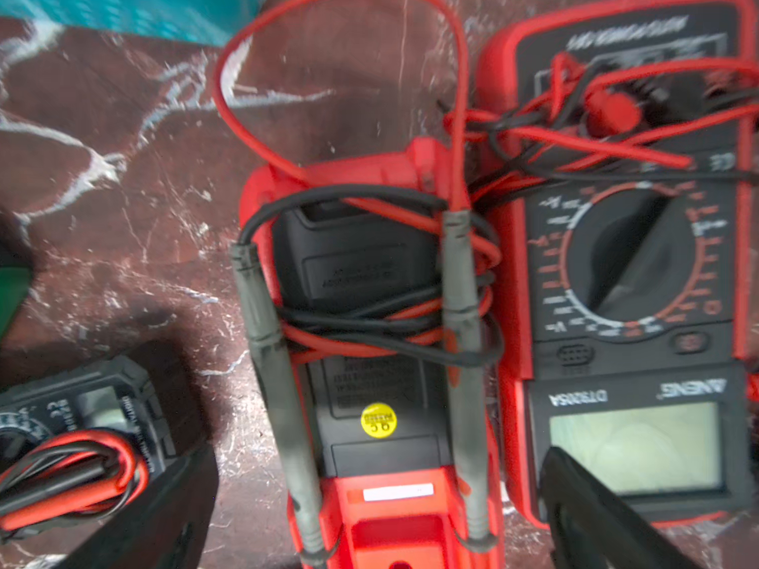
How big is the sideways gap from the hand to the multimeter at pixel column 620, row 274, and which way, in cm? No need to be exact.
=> That's 9 centimetres right.
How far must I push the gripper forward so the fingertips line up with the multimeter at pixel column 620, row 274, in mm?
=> About 43 millimetres.
